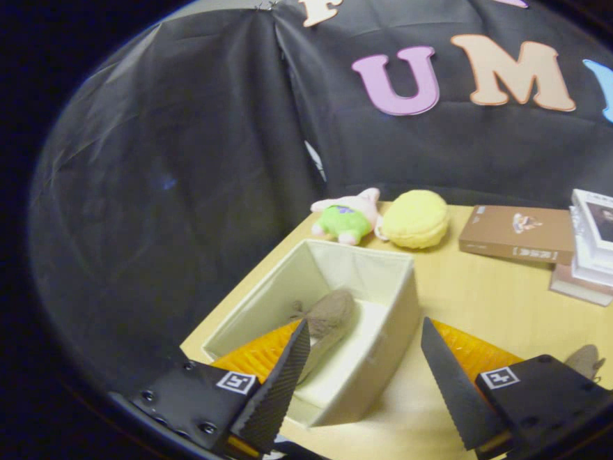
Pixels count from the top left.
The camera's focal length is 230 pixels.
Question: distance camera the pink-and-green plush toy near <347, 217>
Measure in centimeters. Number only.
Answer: 57.2

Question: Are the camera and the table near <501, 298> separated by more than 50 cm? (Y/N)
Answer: N

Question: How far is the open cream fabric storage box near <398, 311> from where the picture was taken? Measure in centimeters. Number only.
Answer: 24.5

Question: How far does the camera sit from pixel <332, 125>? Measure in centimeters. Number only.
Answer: 91.2

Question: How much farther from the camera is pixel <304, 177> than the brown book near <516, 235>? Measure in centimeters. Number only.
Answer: 66.2

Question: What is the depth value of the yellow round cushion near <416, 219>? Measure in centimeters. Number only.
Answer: 46.5

